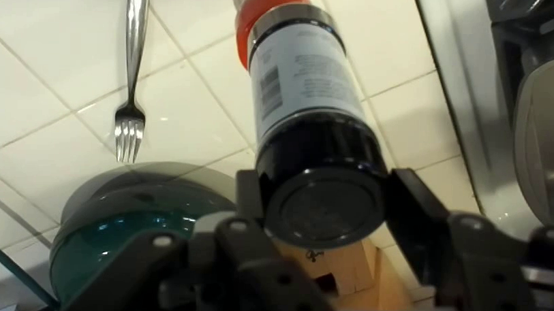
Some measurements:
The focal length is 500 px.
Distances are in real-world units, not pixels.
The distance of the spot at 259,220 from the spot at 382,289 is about fifteen inches.
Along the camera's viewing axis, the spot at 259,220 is five inches out.
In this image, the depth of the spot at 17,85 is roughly fifteen inches.
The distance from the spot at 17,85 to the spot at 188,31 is six inches.
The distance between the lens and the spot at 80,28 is fourteen inches.
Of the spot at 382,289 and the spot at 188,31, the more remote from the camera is the spot at 382,289.
